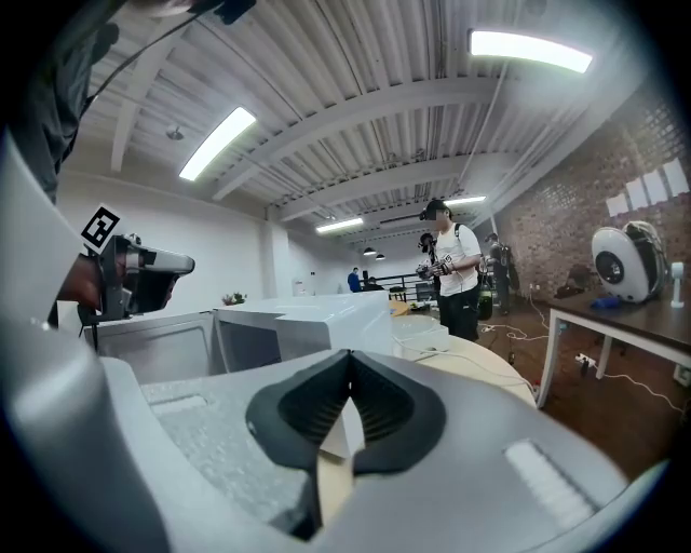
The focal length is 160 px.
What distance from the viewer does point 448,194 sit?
11.714ft

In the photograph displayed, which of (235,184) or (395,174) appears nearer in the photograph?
(235,184)

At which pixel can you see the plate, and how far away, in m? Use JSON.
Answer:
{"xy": [427, 324], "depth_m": 0.587}

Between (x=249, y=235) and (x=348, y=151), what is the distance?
95.56 inches

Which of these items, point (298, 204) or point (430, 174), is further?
point (298, 204)

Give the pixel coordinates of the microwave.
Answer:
(302, 320)

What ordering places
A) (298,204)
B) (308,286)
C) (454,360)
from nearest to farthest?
(454,360) < (298,204) < (308,286)

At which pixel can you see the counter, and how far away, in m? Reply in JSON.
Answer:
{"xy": [486, 373], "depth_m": 0.304}

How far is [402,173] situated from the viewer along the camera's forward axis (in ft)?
8.185

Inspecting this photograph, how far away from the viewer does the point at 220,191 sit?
6.676 ft

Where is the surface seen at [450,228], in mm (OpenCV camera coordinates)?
(849, -380, 1216)

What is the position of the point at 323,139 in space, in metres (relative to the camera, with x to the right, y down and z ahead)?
(-0.347, -1.800, 1.823)

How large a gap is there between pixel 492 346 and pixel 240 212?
447.8 cm

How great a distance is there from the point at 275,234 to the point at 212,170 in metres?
1.800

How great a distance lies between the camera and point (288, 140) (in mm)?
1504

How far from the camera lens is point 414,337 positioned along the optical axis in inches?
18.58

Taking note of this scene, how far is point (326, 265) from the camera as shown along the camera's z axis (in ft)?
17.096

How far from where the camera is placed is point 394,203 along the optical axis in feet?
13.253

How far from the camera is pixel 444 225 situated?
1.230 meters

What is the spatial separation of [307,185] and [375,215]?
2.188m
